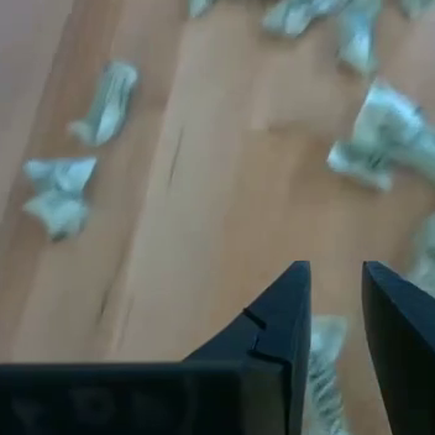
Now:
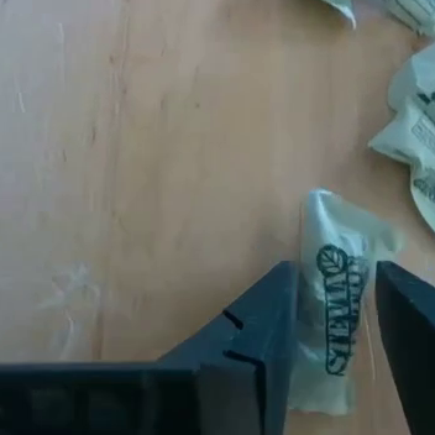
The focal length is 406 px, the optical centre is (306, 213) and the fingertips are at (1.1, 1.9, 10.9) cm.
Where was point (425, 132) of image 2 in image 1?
[434, 280]
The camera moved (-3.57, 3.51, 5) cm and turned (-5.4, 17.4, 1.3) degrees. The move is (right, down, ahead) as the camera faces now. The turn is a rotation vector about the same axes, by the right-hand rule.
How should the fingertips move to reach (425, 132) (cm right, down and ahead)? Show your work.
Match in image 1: (434, 280)
Lens distortion: small
Without the rotation = (434, 280) rotated by (5.4, -17.4, -1.3) degrees = (307, 237)
Shift in x = 307 - 425 = -118 px
Pixels from centre = 307 - 306 = 1 px
Depth = (focal length × move right - pixels from centre × move ahead) / shift = (406 × (-3.57) - 1 × 5) / (-118) = (-1449.42 - 5) / (-118) = -1454.42 / (-118) = 12.3 cm
Right of the camera = (x - centre x) × depth / focal length = (425 - 306) × 12.3 / 406 = 3.6 cm
Down from the camera = (y - centre y) × depth / focal length = (132 - 213) × 12.3 / 406 = -2.5 cm
Offset = (right, down, depth) - fingertips = (3.6, -2.5, 12.3) - (1.1, 1.9, 10.9) = (2.5, -4.4, 1.4) cm
Between the fingers? no
